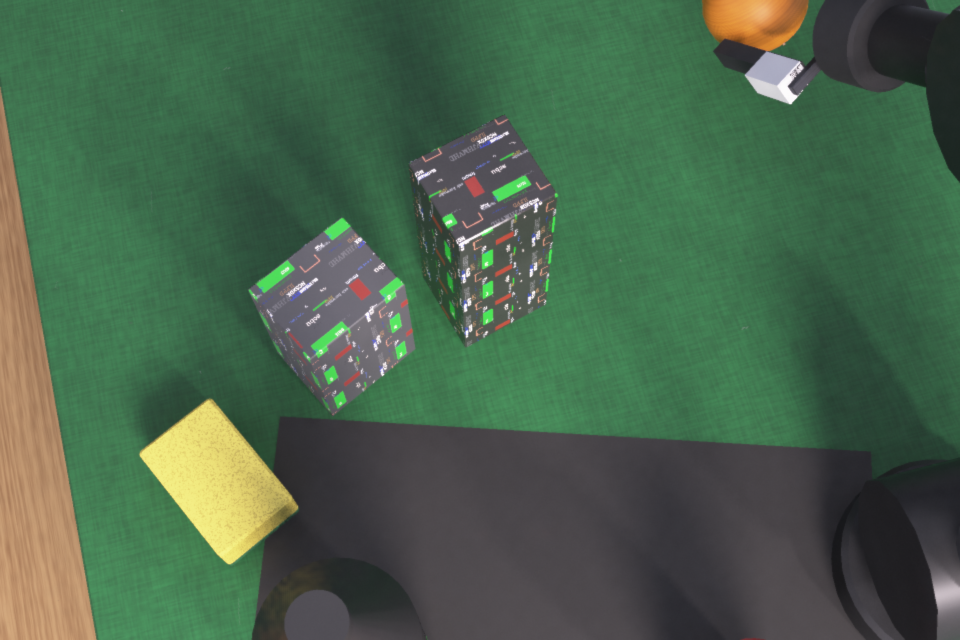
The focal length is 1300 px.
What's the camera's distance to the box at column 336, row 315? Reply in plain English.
Close to 84.5 centimeters.
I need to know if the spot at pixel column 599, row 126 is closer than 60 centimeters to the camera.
no
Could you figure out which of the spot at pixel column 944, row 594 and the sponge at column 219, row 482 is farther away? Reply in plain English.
The sponge at column 219, row 482 is more distant.
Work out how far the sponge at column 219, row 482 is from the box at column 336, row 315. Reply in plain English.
roughly 15.3 centimeters
